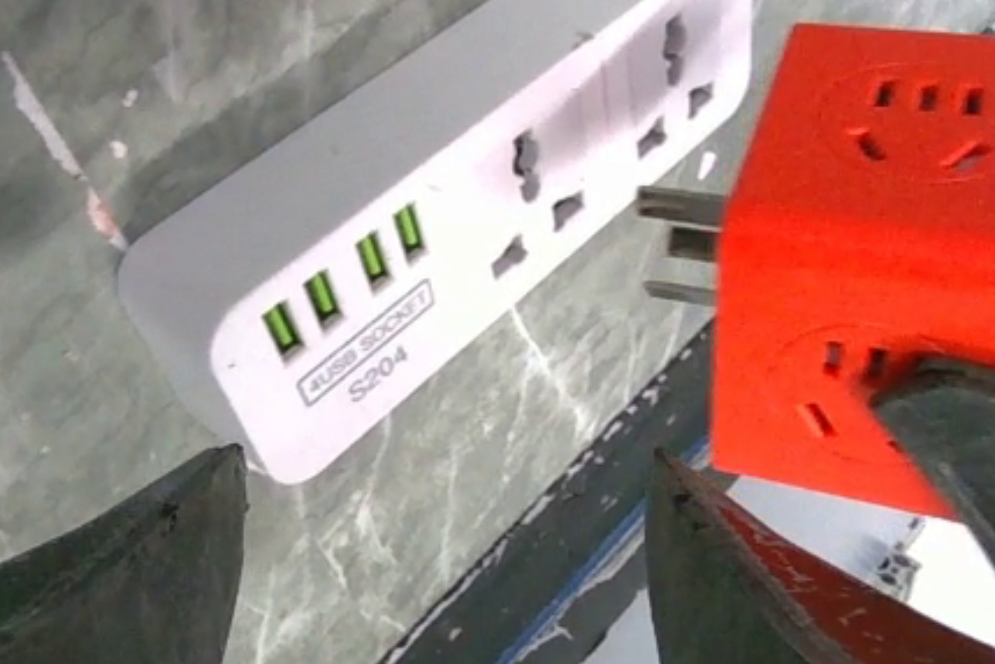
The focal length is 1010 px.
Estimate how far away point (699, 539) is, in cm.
11.1
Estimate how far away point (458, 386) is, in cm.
27.7
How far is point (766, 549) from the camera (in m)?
0.104
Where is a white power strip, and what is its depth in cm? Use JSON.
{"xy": [346, 261], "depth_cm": 18.1}
